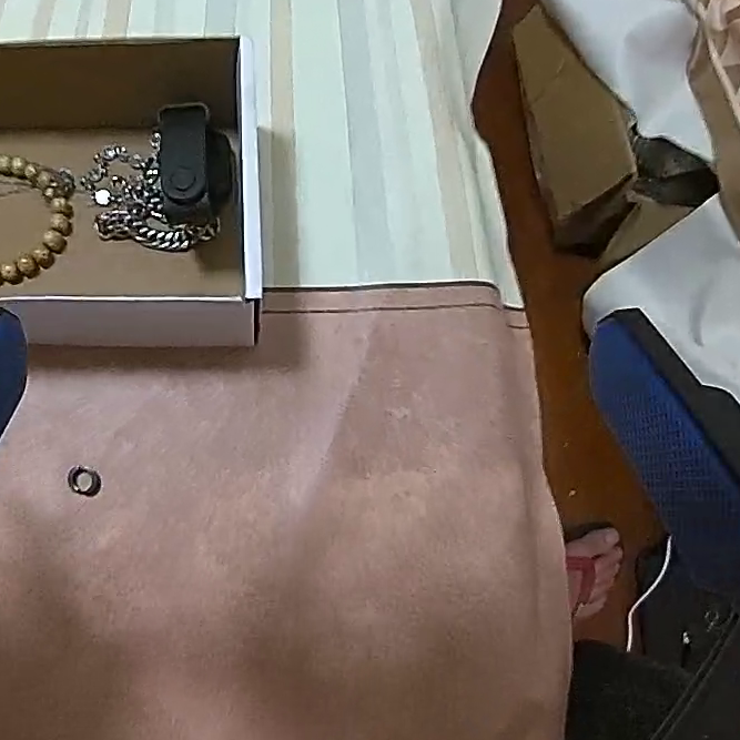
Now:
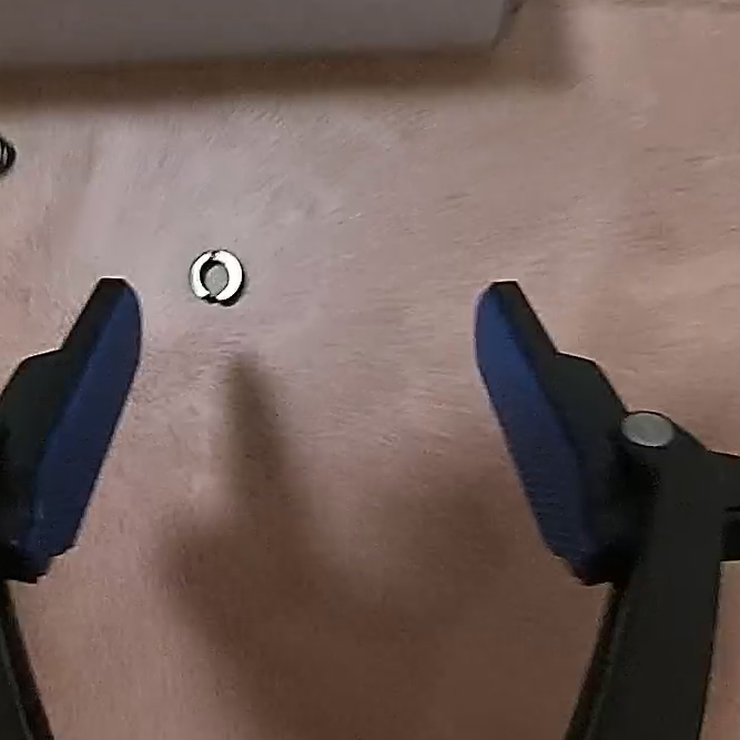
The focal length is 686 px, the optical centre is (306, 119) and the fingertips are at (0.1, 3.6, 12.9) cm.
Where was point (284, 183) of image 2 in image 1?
[121, 427]
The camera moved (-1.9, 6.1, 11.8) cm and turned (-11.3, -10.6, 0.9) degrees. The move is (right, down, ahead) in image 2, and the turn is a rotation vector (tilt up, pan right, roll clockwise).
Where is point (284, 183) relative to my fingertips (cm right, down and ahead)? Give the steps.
Same point in image 1: (121, 427)
Lens distortion: too large to triangulate
Estimated depth ≈ 17.9 cm
Right of the camera = (x − centre x) × depth ÷ focal length = (284 − 306) × 17.9 ÷ 686 = -0.6 cm
Down from the camera = (y − centre y) × depth ÷ focal length = (183 − 119) × 17.9 ÷ 686 = 1.7 cm
Offset = (right, down, depth) − fingertips = (-0.6, 1.7, 17.9) − (0.1, 3.6, 12.9) = (-0.7, -1.9, 5.0) cm
Between the fingers? no
